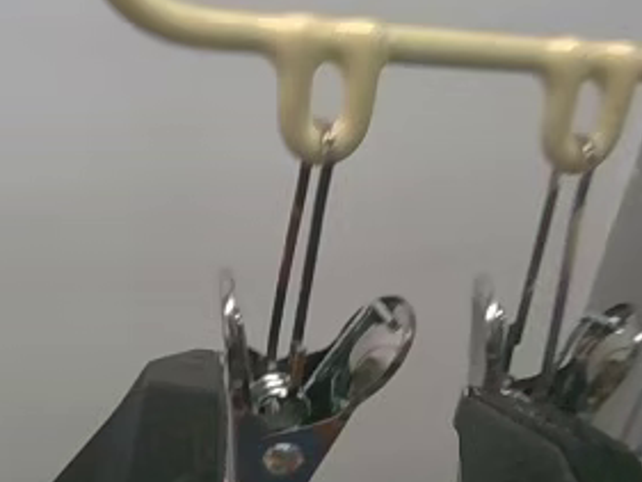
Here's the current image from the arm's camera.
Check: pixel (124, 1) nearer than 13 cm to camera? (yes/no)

no

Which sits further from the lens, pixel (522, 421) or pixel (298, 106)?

pixel (298, 106)

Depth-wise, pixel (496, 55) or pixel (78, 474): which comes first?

pixel (78, 474)

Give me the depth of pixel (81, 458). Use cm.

about 7.5 cm

